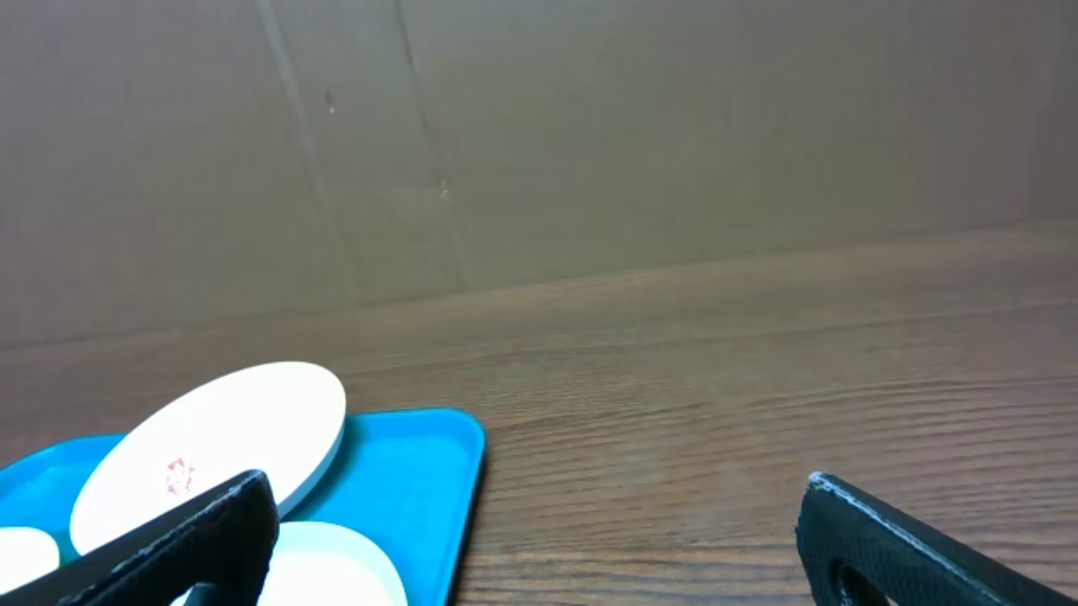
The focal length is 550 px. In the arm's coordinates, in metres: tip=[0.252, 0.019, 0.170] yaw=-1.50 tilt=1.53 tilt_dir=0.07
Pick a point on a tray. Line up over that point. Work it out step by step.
Tray: at (394, 490)
Going straight down, the gripper lands: below the image
Gap right in the image ≈ -0.126 m
Gap up in the image ≈ 0.198 m
Image right, in the arm's axes = (cos(yaw), sin(yaw)) = (cos(-1.50), sin(-1.50)) = (0.071, -0.997)
Image up, in the arm's axes = (-sin(yaw), cos(yaw)) = (0.997, 0.071)
Move = gap right × image right + gap up × image up = -0.126 × (0.071, -0.997) + 0.198 × (0.997, 0.071) = (0.188, 0.140) m
Target = tip + move = (0.252, 0.019) + (0.188, 0.140) = (0.440, 0.159) m
Distance to move = √(0.188² + 0.140²) = 0.234 m
Lined up before the move (within 0.02 m)? 0.234 ≥ 0.02, so no
